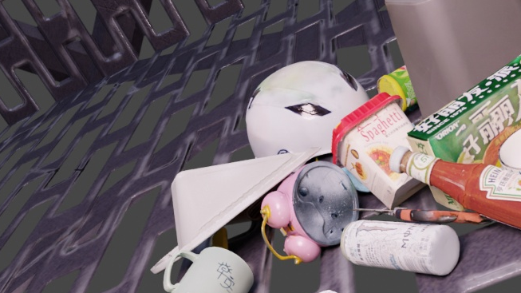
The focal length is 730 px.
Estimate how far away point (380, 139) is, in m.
0.96
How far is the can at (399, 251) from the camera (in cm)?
88.4
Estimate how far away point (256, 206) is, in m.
1.23
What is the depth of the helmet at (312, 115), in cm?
133.9
